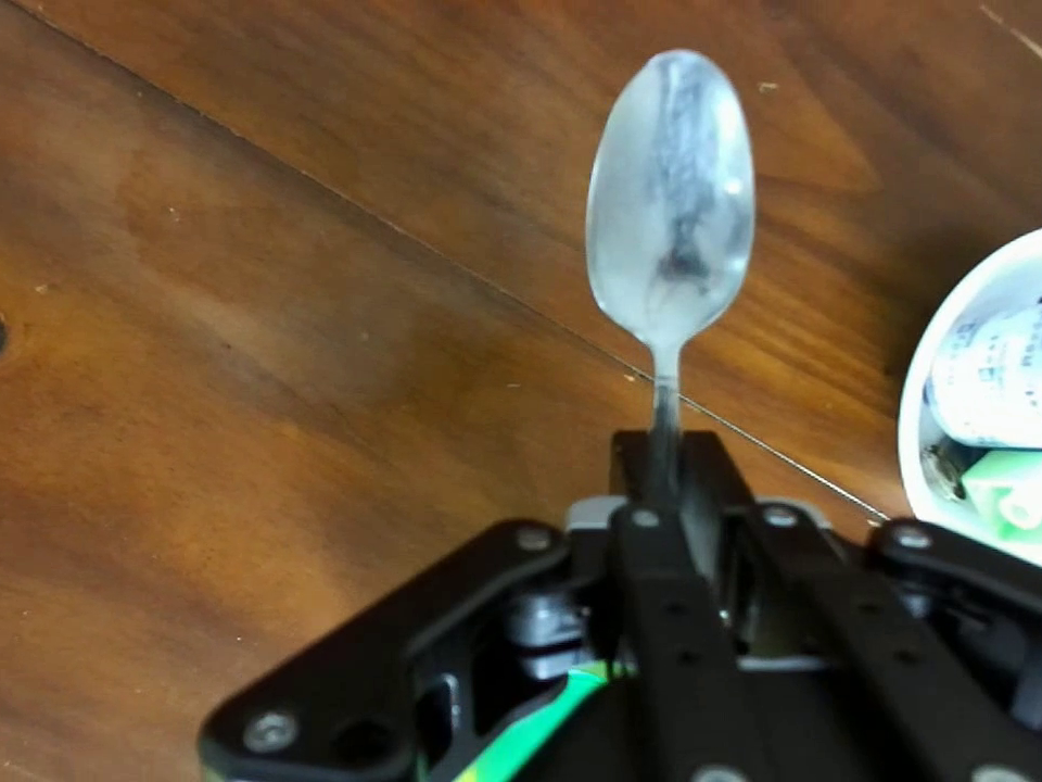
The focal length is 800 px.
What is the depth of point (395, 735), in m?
0.09
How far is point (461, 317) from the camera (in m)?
0.28
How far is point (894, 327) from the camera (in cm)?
31.5
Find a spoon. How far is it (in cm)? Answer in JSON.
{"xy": [672, 191], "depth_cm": 15.5}
